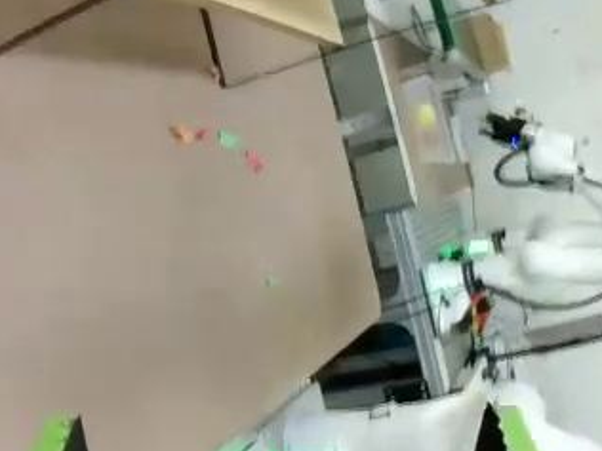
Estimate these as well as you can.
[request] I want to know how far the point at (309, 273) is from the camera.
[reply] It's 95.3 cm away.
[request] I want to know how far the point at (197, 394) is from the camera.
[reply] It's 64.4 cm away.
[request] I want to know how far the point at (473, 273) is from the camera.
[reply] It's 222.0 cm away.
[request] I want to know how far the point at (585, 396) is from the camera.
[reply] It's 363.1 cm away.
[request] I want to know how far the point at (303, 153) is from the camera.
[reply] It's 103.0 cm away.
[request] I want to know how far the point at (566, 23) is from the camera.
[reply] It's 345.9 cm away.
